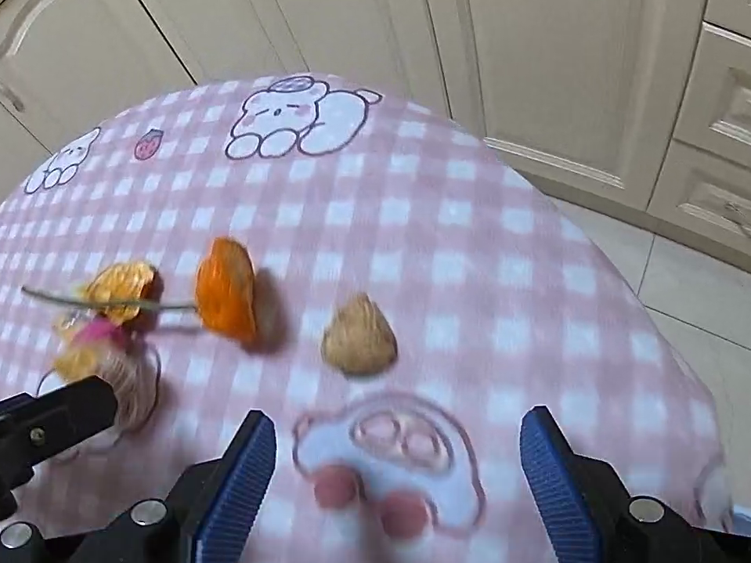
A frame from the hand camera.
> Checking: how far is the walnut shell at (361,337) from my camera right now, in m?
about 0.160 meters
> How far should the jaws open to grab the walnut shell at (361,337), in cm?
about 2.6 centimeters
